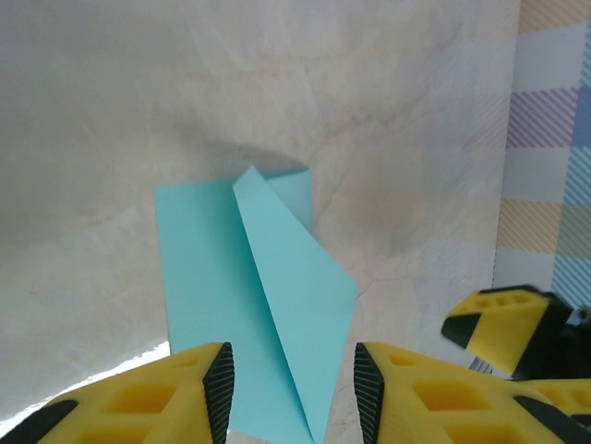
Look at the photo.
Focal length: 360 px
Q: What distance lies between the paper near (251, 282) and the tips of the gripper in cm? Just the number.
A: 9.1
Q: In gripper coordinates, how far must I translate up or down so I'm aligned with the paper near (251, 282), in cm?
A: 3.4 down
